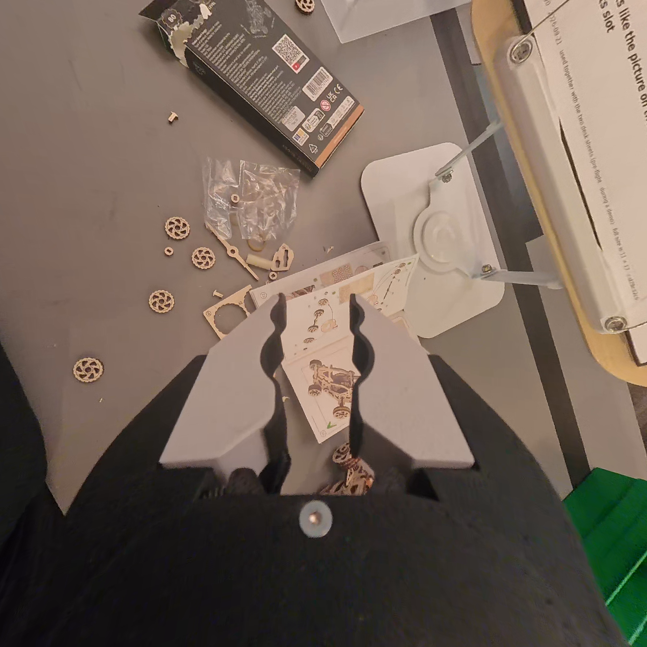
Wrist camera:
- camera range to the surface at (368, 222): 13.4 in
- the surface at (86, 334) camera range: 9.8 in
- the surface at (68, 133) depth (from camera): 9.6 in
- the surface at (127, 349) observed depth: 10.2 in
